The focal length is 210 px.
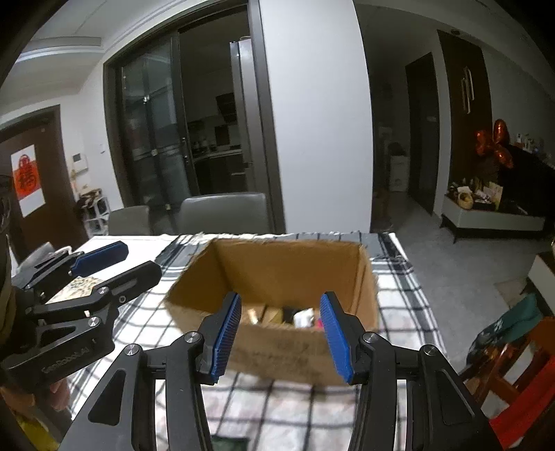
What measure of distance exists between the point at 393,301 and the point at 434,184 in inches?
100.53

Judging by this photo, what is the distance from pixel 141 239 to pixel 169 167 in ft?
3.447

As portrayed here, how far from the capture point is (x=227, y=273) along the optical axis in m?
0.360

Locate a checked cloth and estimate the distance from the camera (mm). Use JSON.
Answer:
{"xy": [145, 322], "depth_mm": 365}

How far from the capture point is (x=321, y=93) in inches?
40.12

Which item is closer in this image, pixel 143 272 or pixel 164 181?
pixel 143 272

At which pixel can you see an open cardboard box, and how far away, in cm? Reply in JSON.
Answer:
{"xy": [287, 350], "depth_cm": 19.5}

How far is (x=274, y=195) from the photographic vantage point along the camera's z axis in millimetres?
1411

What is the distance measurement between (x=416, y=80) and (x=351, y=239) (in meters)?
3.019

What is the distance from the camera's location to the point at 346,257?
291mm

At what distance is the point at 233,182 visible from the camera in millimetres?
3414

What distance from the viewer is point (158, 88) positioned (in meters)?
1.188

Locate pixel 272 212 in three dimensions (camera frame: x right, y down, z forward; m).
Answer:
(-0.062, -0.186, 1.482)

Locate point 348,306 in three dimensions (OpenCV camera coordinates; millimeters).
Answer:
(114, 115, 339)

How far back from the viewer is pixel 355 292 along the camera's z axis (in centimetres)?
31.0

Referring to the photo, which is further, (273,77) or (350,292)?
(273,77)

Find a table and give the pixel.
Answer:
(103,243)

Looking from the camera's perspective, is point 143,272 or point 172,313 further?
point 172,313

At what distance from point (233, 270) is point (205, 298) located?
70mm

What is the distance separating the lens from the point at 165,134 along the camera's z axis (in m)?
1.391
